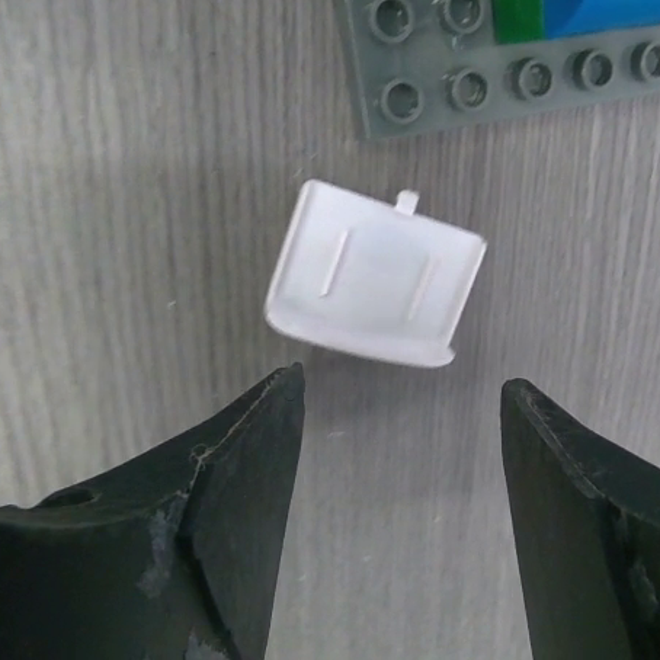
What lateral offset separates the grey baseplate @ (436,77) from the gripper's fingertips? (Unit: cm)
0.8 cm right

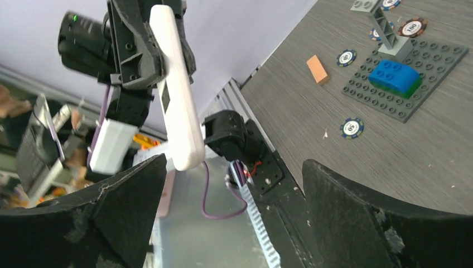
What lateral offset separates the wooden block @ (321,75) from the gripper's fingertips? (Unit: cm)
17.5 cm right

